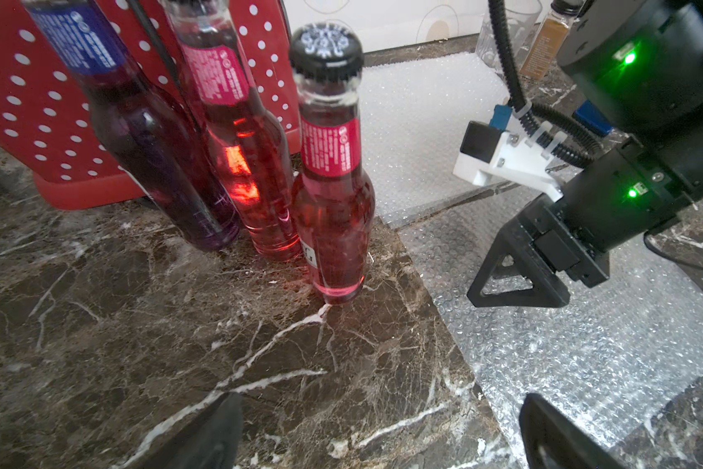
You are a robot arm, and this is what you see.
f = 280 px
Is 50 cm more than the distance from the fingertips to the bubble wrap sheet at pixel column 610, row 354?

Yes.

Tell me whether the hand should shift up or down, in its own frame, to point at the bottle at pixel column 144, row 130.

Up.

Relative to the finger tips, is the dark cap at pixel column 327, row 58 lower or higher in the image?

Higher.

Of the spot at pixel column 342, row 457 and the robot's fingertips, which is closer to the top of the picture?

The robot's fingertips.

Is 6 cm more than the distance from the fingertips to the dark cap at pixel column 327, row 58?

No.

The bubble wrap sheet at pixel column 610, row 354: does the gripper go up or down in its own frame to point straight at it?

Down.

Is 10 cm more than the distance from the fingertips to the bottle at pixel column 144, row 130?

No.

